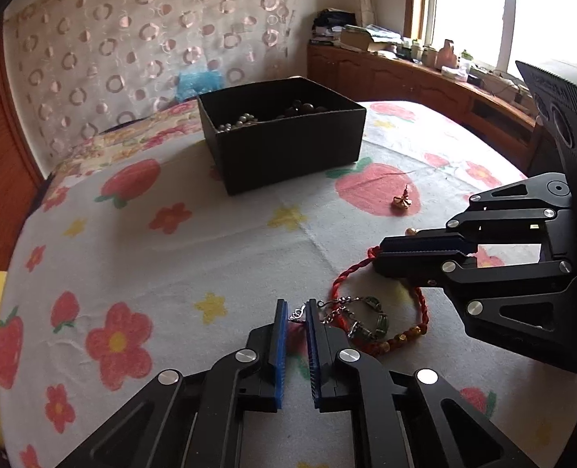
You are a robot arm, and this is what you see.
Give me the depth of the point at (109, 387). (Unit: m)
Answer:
0.096m or so.
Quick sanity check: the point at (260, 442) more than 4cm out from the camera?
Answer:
Yes.
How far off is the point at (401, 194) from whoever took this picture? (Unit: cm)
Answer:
It's 19.8cm away.
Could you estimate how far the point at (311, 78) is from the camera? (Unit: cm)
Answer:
The camera is 194.8cm from the point at (311, 78).
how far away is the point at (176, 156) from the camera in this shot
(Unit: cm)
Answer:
Approximately 25.0cm.
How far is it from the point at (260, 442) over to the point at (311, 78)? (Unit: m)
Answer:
I get 2.405m.
